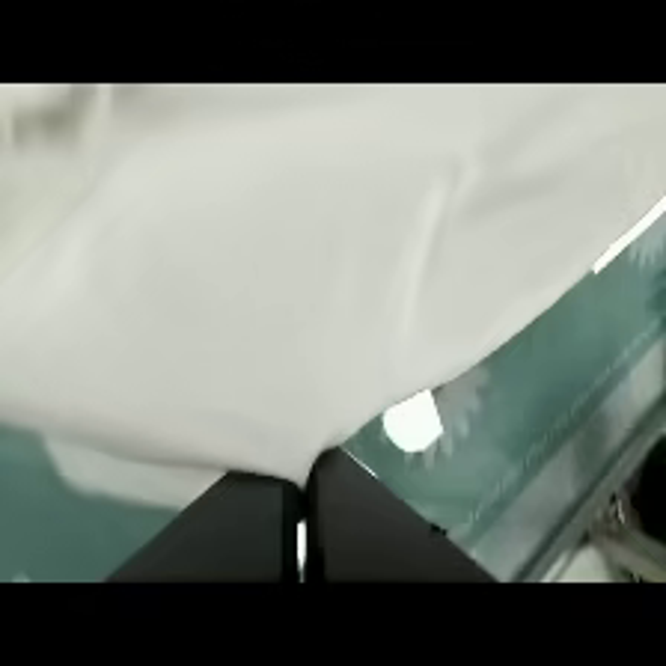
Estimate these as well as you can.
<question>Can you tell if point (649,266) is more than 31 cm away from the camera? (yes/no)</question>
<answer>Yes</answer>
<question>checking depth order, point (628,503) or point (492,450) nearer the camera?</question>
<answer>Point (492,450)</answer>
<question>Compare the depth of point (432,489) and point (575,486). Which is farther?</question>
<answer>Point (575,486)</answer>
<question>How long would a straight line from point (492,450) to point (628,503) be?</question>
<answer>Around 18.6 cm</answer>
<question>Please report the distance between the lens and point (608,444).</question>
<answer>Around 62.8 cm</answer>
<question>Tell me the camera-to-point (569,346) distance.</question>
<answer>Around 58.2 cm</answer>
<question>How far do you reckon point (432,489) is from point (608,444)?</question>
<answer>Around 22.9 cm</answer>
